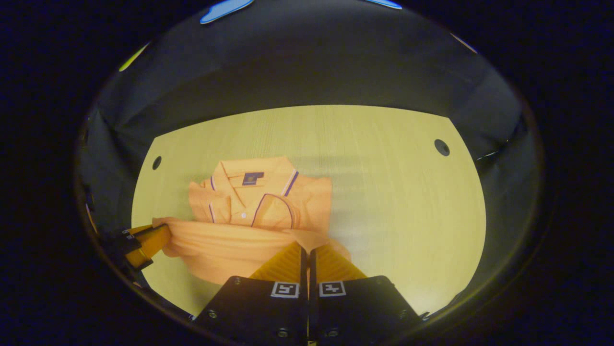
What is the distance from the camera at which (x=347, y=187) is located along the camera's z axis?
0.934 feet

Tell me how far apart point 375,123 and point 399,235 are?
0.991 ft

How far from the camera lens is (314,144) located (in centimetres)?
33.3

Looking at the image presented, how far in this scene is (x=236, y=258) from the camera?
0.201m

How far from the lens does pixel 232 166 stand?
31.5 cm

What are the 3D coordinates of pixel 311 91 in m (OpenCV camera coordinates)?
(0.008, -0.234, 0.320)

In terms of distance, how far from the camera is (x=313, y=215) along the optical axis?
0.258m

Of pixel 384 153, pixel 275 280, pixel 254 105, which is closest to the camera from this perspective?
pixel 275 280

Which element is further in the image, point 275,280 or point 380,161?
point 380,161

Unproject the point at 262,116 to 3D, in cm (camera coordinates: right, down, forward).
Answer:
(-12.6, -18.9, 38.3)

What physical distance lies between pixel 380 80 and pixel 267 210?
403 millimetres

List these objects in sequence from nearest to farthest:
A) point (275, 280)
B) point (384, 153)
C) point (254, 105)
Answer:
point (275, 280), point (384, 153), point (254, 105)

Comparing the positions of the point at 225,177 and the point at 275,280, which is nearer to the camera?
the point at 275,280

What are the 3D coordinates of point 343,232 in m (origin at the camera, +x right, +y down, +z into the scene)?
(0.060, 0.108, 0.245)

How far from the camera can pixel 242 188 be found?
294mm

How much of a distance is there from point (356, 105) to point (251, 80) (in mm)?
288

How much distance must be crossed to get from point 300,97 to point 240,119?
0.187 m

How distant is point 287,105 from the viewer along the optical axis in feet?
1.215

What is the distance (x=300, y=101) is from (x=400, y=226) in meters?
0.399

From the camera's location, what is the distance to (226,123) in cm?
38.3

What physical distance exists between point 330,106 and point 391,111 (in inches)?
7.12

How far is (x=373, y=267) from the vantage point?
0.676ft
